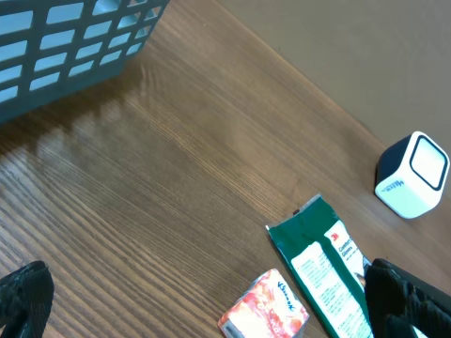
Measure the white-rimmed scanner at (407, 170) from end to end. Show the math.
Physical size ≈ 11.7 cm
Endpoints: (387, 150), (438, 201)
Size in the image = √((438 - 387)² + (201 - 150)²) = 72 px
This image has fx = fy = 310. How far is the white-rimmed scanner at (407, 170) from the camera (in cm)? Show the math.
Distance from the camera = focal length × physical size / size in the image = 310 × 11.7 / 72 = 50.4 cm
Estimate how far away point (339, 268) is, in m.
0.354
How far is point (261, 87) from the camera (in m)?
0.509
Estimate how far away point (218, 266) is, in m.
0.293
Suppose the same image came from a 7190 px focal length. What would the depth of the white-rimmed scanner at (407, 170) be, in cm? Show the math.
Distance from the camera = focal length × physical size / size in the image = 7190 × 11.7 / 72 = 1168.4 cm
